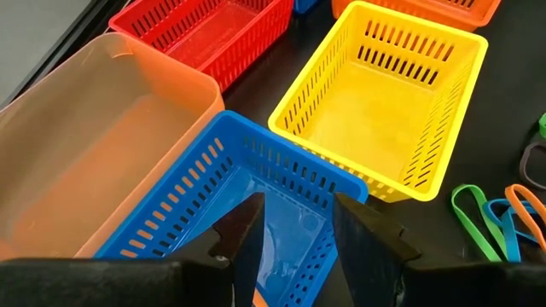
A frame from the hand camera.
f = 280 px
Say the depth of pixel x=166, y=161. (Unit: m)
0.171 m.

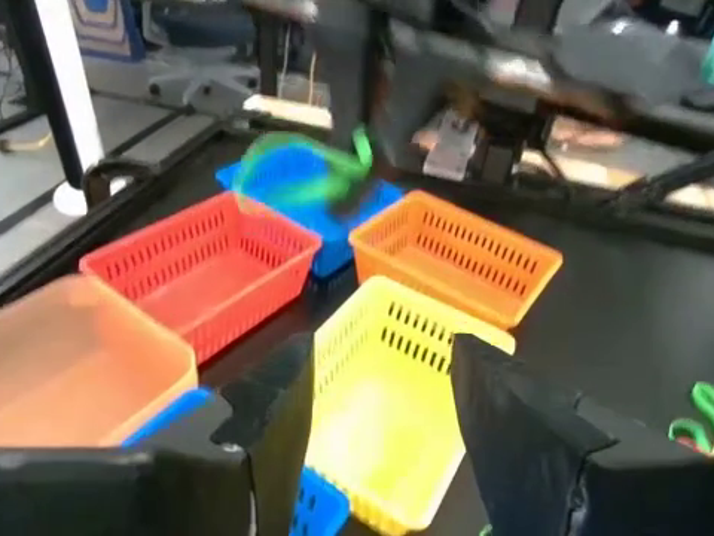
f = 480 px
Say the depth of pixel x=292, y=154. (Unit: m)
0.532 m.

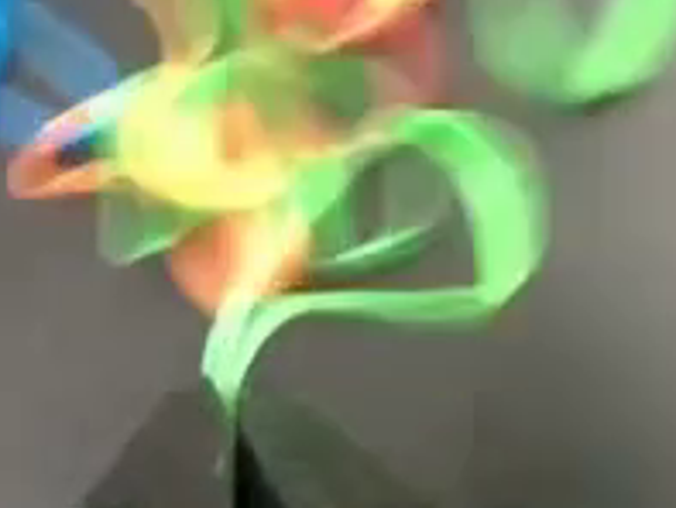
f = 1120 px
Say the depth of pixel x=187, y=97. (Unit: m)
0.231 m.

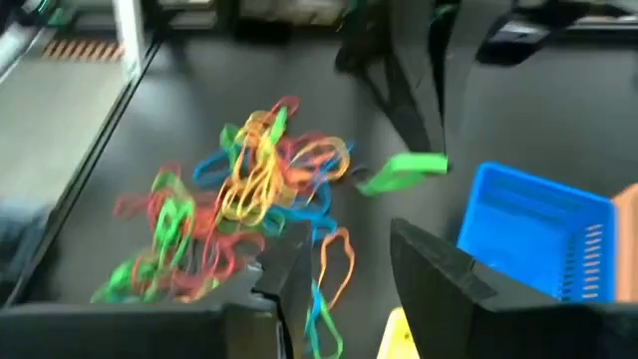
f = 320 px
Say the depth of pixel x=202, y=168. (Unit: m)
0.396 m.

